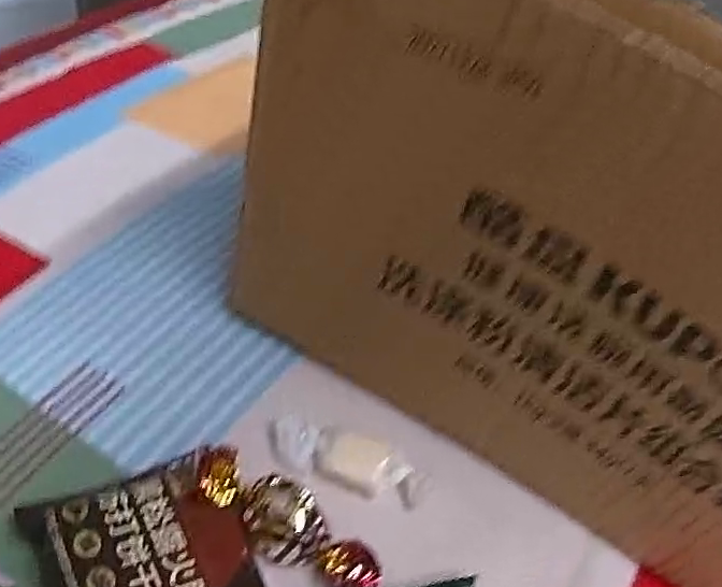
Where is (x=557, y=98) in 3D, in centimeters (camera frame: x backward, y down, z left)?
(-14.3, -4.6, -4.5)

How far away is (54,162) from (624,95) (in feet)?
0.884

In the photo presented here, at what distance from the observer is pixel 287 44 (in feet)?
0.552

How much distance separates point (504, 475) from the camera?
0.222m

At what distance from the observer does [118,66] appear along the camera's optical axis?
0.398 m

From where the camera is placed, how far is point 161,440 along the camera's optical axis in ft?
0.662

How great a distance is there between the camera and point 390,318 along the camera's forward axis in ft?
0.681

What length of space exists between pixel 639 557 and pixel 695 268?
114 mm

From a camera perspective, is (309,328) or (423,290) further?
(309,328)

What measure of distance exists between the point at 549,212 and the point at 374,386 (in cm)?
9.7

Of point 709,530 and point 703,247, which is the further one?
point 709,530

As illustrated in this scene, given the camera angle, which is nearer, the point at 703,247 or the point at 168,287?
the point at 703,247

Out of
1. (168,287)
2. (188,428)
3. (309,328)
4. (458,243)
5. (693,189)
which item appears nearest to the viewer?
(693,189)

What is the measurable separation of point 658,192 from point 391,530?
0.127 m

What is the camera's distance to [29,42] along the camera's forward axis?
0.418 meters

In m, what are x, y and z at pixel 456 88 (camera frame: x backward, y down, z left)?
(-0.154, -0.050, -0.024)

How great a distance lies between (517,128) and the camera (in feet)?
0.500

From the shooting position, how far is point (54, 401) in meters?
0.204

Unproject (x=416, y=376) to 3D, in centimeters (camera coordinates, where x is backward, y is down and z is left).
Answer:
(-21.7, 2.7, -1.8)

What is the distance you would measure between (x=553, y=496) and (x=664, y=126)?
0.437ft

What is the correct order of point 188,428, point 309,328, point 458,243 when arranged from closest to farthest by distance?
point 458,243 < point 188,428 < point 309,328

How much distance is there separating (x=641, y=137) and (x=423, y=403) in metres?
0.120

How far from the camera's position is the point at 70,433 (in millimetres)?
196
